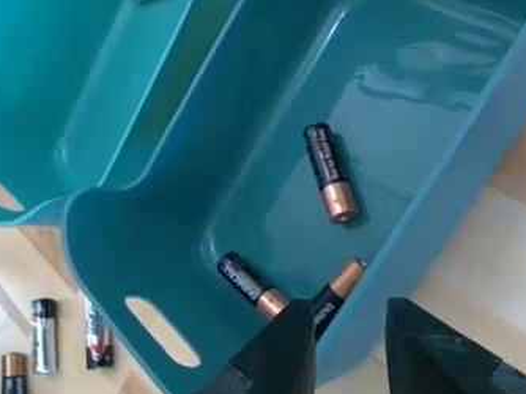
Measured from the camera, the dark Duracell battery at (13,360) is 35.1 cm away.
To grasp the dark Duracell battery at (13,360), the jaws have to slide left.
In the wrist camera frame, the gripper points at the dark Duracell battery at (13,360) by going down.
